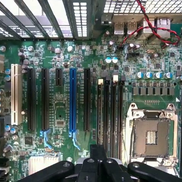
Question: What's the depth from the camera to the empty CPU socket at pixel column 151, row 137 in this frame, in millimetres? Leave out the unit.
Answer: 224

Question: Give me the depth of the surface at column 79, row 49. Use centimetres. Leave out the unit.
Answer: 22.1

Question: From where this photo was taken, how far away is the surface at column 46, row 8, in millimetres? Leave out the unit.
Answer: 135

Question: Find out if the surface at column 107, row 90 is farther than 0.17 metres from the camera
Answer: Yes

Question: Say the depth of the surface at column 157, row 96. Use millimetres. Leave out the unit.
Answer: 224

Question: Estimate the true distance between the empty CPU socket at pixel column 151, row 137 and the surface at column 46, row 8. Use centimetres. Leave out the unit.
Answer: 21.5

